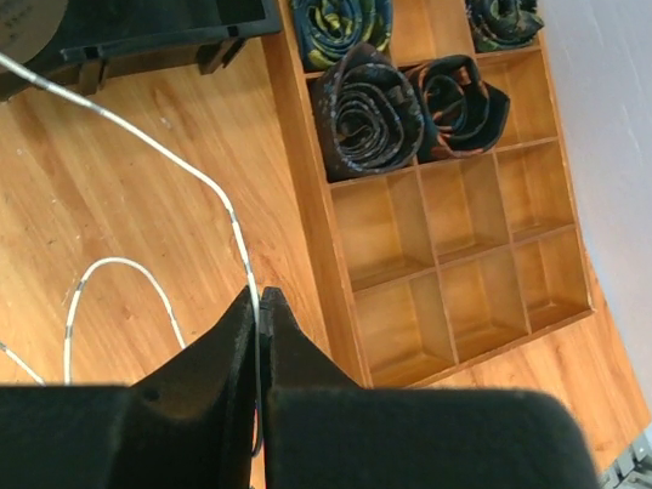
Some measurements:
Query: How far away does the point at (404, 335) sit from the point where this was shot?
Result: 47.6 centimeters
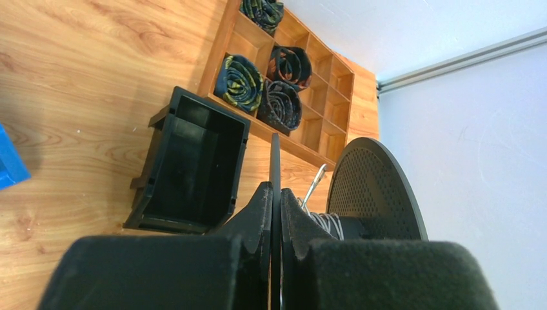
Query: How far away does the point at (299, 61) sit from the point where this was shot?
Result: 53.3 centimeters
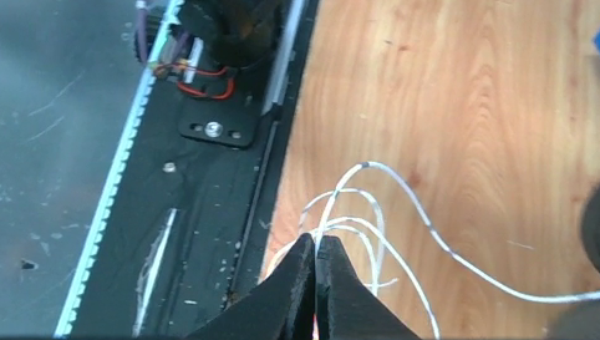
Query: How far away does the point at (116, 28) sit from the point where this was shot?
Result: 53.5 centimeters
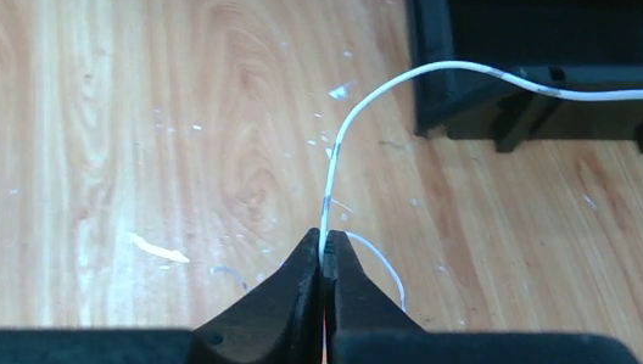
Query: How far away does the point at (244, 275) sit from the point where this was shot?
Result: 27.5 centimeters
